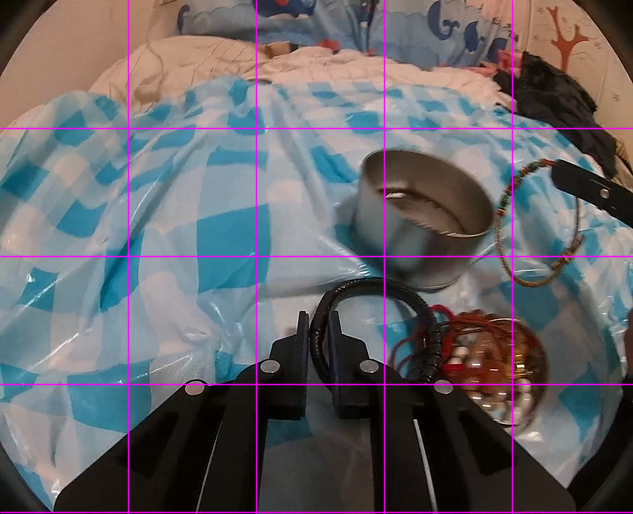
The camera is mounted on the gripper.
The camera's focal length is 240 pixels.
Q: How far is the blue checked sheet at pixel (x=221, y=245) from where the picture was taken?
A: Maybe 15.8 cm.
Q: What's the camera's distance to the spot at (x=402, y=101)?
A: The depth is 35.4 cm.
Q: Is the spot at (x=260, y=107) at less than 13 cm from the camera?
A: no
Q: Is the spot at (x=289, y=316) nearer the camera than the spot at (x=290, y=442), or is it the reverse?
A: Looks like the spot at (x=290, y=442).
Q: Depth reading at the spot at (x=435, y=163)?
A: 17.2 cm or so.
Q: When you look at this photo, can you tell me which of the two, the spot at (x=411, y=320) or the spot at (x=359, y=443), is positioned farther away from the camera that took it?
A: The spot at (x=411, y=320) sits farther back.
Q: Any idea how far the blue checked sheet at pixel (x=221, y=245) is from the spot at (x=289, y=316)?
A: Best guess: 6.6 cm.
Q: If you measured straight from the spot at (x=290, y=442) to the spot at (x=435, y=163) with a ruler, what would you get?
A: approx 21.2 cm
